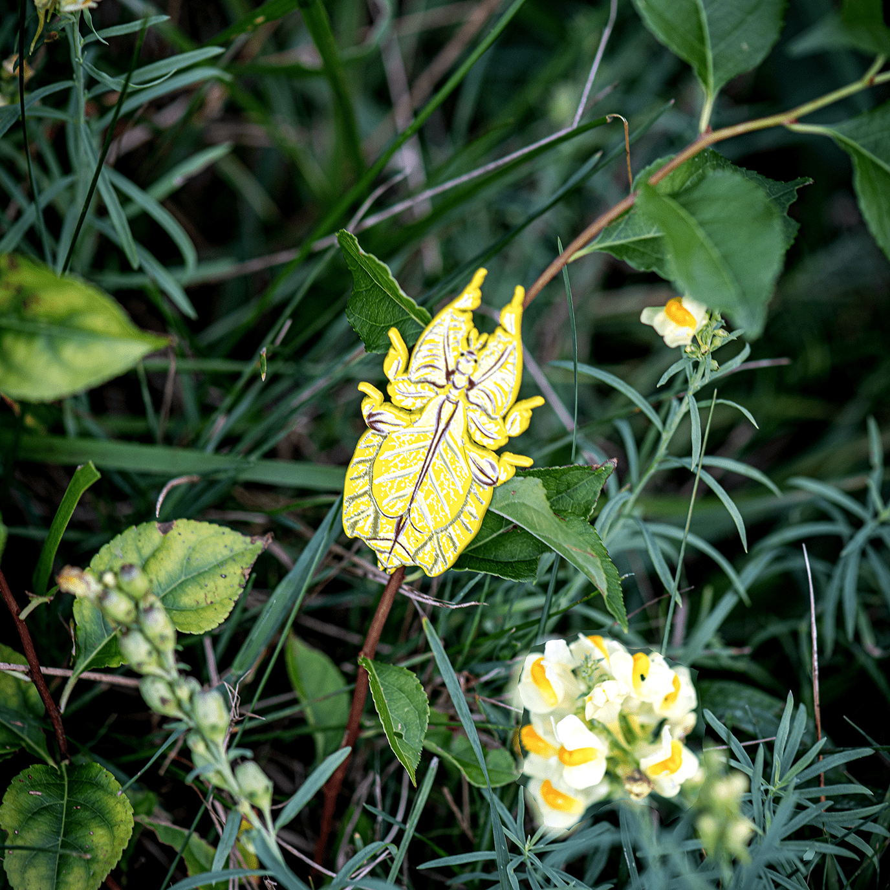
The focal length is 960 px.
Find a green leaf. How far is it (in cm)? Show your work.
Position in the image: (186, 567)
Endpoints: (99, 551), (246, 579)
Size in the image = √((246 − 99)² + (579 − 551)²) = 150 px
Actual size ≈ 3.6 cm
Depth = focal length × actual size ÷ size in the image = 960 × 3.6 ÷ 150 = 23.0 cm
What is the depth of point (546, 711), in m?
0.205
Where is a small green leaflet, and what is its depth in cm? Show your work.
Position in the image: (400, 710)
Endpoints: (385, 664), (416, 787)
Size in the image = √((416 − 385)² + (787 − 664)²) = 127 px
Actual size ≈ 2.8 cm
Depth = focal length × actual size ÷ size in the image = 960 × 2.8 ÷ 127 = 21.2 cm
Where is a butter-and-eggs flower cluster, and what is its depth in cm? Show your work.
Position in the image: (603, 727)
Endpoints: (526, 786), (686, 669)
Size in the image = √((686 − 526)² + (786 − 669)²) = 198 px
Actual size ≈ 4.1 cm
Depth = focal length × actual size ÷ size in the image = 960 × 4.1 ÷ 198 = 19.9 cm
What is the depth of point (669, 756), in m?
0.192
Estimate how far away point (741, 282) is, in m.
0.173
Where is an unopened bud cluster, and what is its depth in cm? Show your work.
Position in the image: (167, 678)
Endpoints: (73, 566), (269, 821)
Size in the image = √((269 − 73)² + (821 − 566)²) = 322 px
Actual size ≈ 5.9 cm
Depth = focal length × actual size ÷ size in the image = 960 × 5.9 ÷ 322 = 17.6 cm
